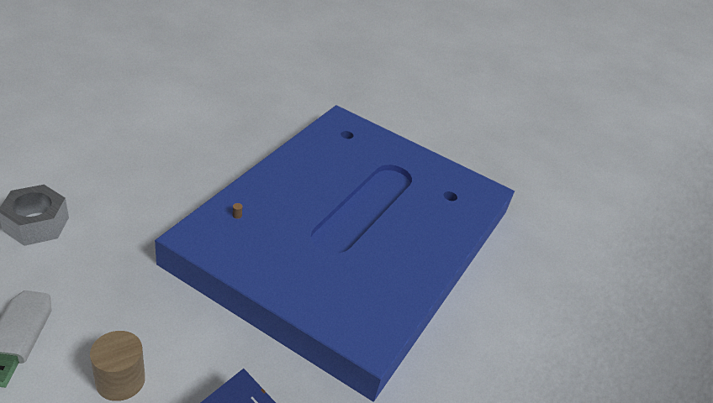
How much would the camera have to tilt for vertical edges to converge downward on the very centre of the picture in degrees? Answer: 49°
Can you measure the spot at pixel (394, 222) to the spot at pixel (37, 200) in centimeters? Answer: 17.6 centimeters
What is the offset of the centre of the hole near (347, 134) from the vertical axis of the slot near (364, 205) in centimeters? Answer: 6.1 centimeters
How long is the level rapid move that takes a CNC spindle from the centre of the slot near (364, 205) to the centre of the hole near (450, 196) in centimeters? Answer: 5.0 centimeters
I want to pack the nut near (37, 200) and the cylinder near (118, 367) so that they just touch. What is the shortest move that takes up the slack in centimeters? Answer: 7.9 centimeters
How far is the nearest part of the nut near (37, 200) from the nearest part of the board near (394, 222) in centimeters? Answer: 5.0 centimeters
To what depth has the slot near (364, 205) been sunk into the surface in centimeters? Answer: 0.4 centimeters
